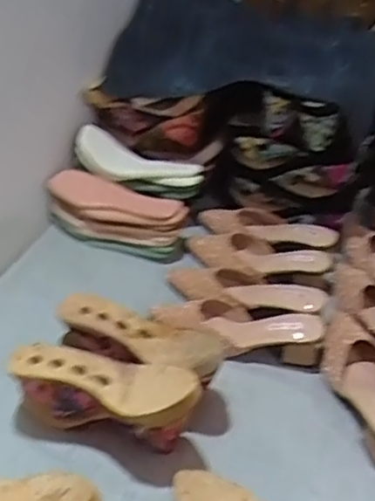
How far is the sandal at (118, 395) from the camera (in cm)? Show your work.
Endpoints: (7, 367), (193, 410)
Real span: about 24.1 cm
Span in pixels = sqrt((193 - 7)^2 + (410 - 367)^2) = 191 px
Focal length: about 600 px
Depth = focal length * real span / span in pixels = 600 * 24.1 / 191 = 75.7 cm
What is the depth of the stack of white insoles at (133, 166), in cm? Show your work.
Endpoints: (75, 136), (199, 182)
Real span: about 24.3 cm
Span in pixels = sqrt((199 - 75)^2 + (182 - 136)^2) = 132 px
Depth = focal length * real span / span in pixels = 600 * 24.3 / 132 = 110.5 cm
